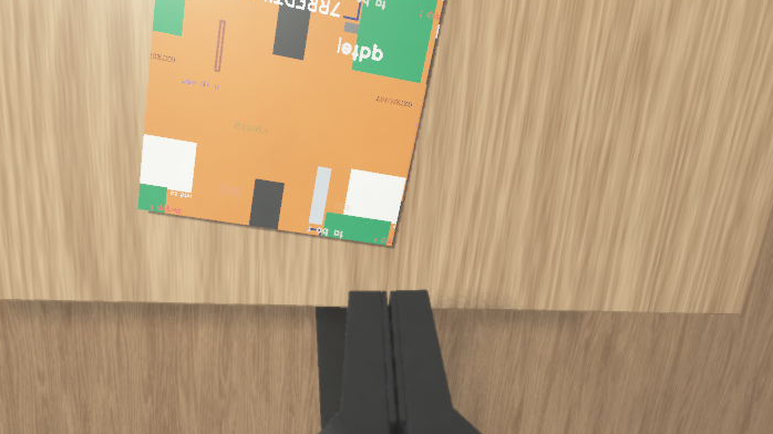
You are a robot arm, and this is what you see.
Along the approach axis only, how far from the fingertips to the book in inches? Answer in a sentence.
Answer:
For the fingertips to be even with the book, the arm must advance 6.9 inches.
Along the approach axis only, how far from the fingertips to the spot at pixel (261, 80) in inches? Answer in a sentence.
Answer:
For the fingertips to be even with the spot at pixel (261, 80), the arm must advance 6.8 inches.
Along the approach axis only, how far from the fingertips to the spot at pixel (744, 49) in inches? Answer in a sentence.
Answer:
For the fingertips to be even with the spot at pixel (744, 49), the arm must advance 8.4 inches.
Along the approach axis only, how far from the fingertips to the spot at pixel (223, 157) in inches? Answer in a sentence.
Answer:
For the fingertips to be even with the spot at pixel (223, 157), the arm must advance 5.7 inches.
Say whether the book is left of the gripper.
Answer:
Yes.
